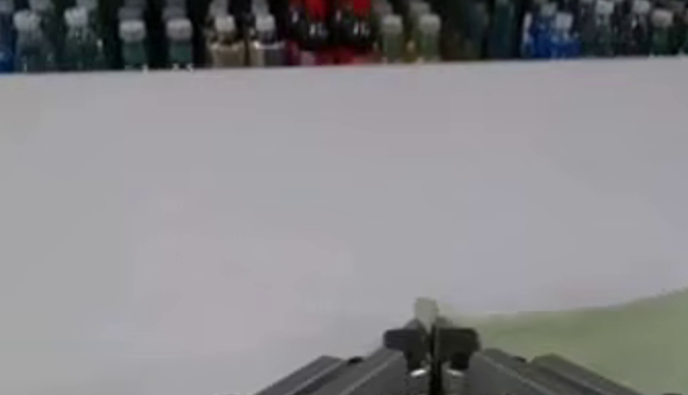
[request] Estimate the distance from the camera to the surface at column 670, row 25.
a. 2.487 m
b. 1.271 m
c. 0.649 m
[reply] b
[request] If you measured straight from the surface at column 142, row 123 to the surface at column 447, row 293 with a ruler, what would you get?
a. 0.431 m
b. 0.199 m
[reply] b
[request] Is the surface at column 142, row 123 further back in the scene than the surface at column 209, row 303?
a. Yes
b. No
[reply] a
